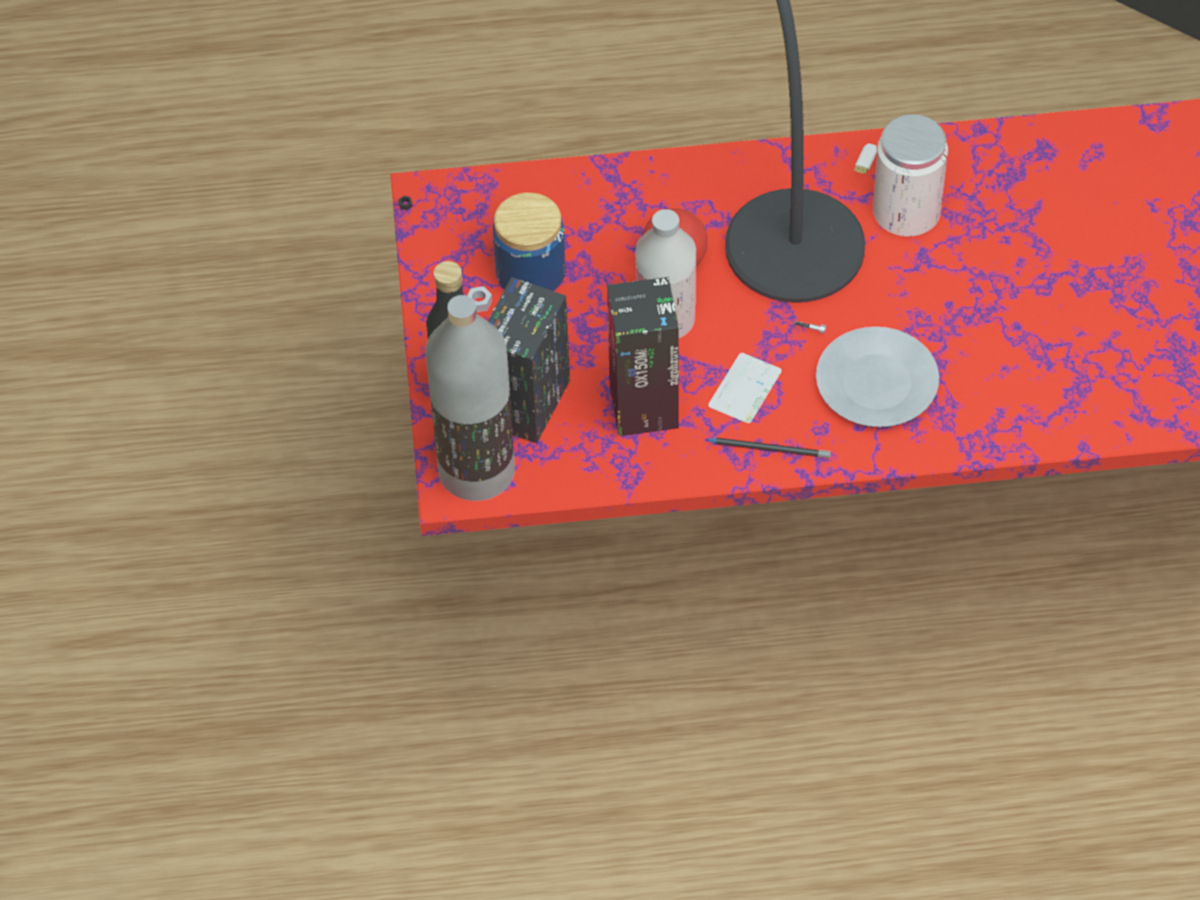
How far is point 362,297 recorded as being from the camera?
14.898 feet

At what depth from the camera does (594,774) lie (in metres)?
4.10

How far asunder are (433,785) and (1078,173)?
114.0 cm

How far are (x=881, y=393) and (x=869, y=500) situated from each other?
0.69 metres

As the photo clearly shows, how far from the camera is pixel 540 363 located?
353.2 cm

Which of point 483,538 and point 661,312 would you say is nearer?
point 661,312

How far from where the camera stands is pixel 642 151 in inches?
152.52

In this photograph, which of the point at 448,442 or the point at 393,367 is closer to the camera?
the point at 448,442

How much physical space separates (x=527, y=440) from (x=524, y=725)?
24.78 inches

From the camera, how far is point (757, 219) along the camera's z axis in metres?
3.79

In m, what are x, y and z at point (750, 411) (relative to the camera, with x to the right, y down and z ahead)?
(0.174, -0.045, 3.651)

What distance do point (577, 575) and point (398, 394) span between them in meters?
0.40

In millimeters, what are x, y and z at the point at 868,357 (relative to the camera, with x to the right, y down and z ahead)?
(314, -108, 3687)

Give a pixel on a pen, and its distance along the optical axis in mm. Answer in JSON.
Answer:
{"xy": [770, 447], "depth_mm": 3613}

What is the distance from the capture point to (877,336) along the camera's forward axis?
12.117ft

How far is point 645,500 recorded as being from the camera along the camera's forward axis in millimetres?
3586

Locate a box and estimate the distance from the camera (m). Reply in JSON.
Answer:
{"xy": [643, 356], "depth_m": 3.511}

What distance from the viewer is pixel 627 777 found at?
4.09 meters
